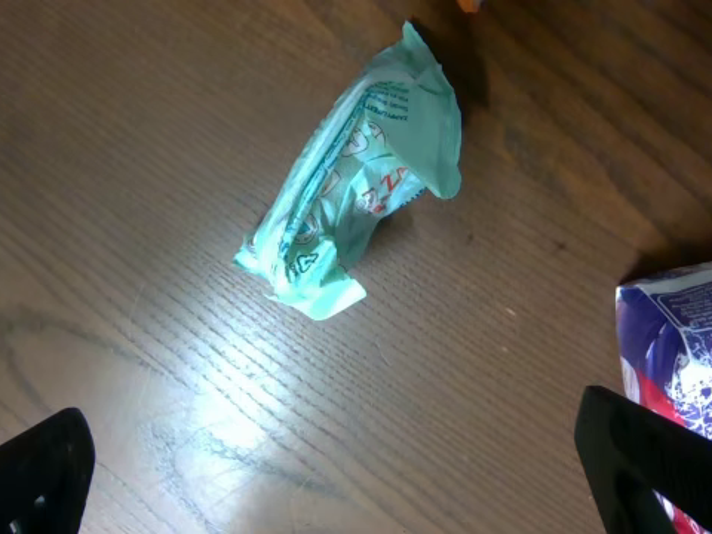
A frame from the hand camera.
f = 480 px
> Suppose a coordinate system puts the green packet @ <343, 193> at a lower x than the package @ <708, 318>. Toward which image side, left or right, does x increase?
Right.
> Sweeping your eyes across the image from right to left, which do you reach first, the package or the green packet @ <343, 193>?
The package.
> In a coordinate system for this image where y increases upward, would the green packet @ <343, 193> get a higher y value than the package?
Yes.
